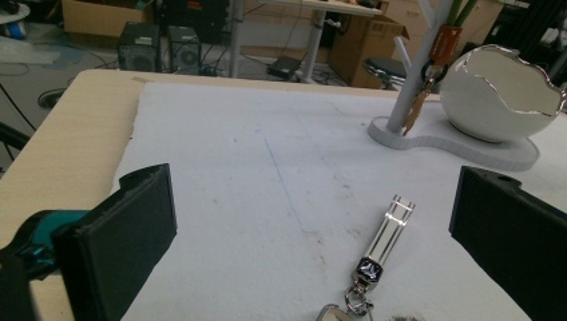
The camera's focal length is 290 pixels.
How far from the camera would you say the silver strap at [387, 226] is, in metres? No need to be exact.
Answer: 0.22 metres.
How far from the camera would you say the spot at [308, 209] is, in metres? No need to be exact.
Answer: 0.24 metres.
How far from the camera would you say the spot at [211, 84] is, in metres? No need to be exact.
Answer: 0.44 metres.
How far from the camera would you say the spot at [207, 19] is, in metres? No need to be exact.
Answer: 2.49 metres.
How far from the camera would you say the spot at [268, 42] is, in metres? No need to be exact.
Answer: 2.50 metres.
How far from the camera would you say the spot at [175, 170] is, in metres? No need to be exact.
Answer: 0.25 metres.
